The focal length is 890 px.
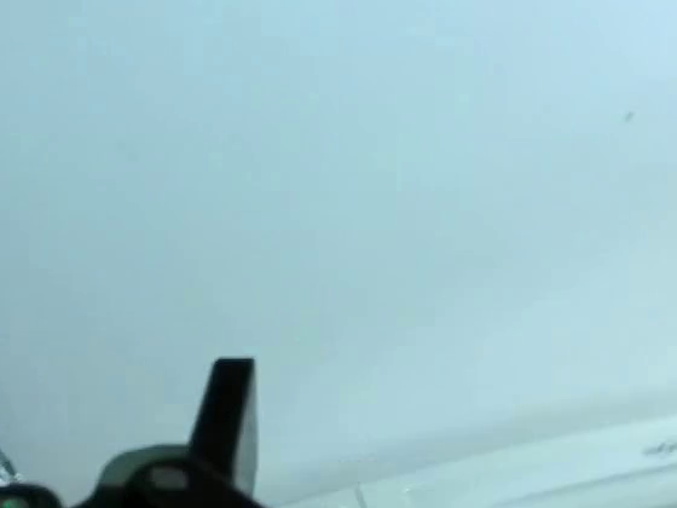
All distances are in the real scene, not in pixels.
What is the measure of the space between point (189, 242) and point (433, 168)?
6.36 inches

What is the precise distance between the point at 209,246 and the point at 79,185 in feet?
0.281

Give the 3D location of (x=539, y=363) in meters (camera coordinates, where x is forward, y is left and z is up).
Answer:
(0.632, -0.143, -0.078)

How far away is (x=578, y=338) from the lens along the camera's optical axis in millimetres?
633

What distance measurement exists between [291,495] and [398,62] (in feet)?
0.992

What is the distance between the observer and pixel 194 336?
567 millimetres

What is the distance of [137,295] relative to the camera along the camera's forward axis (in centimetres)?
55.1

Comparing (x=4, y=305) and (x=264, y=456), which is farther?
(x=264, y=456)

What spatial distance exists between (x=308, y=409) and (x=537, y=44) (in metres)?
0.279

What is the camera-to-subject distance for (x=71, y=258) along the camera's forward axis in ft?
1.753

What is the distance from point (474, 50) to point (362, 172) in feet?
0.332

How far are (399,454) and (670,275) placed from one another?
9.08 inches

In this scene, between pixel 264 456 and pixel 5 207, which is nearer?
pixel 5 207

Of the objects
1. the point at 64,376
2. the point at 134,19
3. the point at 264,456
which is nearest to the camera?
the point at 134,19

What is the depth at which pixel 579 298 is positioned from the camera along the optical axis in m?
0.624

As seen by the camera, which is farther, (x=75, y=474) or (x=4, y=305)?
(x=75, y=474)

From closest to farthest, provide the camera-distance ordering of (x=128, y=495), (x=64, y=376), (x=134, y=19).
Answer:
(x=128, y=495)
(x=134, y=19)
(x=64, y=376)

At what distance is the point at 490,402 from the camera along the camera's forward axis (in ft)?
2.072

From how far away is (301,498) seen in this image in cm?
61.9

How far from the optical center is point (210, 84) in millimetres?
525

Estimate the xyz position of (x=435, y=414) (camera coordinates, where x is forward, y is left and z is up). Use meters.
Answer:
(0.624, -0.069, -0.114)

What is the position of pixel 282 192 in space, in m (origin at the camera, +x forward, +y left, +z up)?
(0.553, 0.035, 0.038)

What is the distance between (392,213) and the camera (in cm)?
57.4
